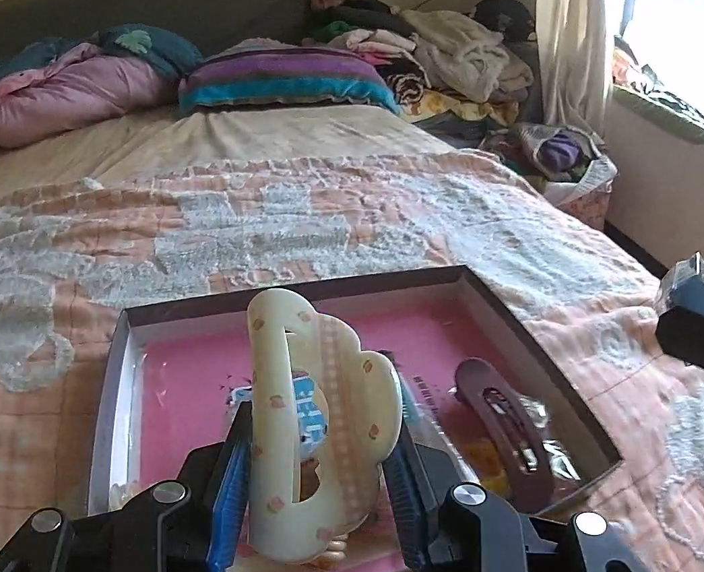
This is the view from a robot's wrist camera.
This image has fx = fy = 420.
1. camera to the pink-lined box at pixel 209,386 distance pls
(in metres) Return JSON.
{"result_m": 0.279}
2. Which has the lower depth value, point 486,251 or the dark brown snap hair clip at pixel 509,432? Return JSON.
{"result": "dark brown snap hair clip at pixel 509,432"}
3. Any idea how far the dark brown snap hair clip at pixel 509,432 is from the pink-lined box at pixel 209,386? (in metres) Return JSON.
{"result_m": 0.205}
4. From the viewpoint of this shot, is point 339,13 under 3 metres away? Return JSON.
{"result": true}
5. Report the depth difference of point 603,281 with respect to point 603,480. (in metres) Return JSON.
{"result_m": 0.237}
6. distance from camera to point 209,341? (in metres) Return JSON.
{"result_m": 0.314}
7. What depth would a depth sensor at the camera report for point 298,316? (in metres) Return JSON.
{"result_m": 0.117}
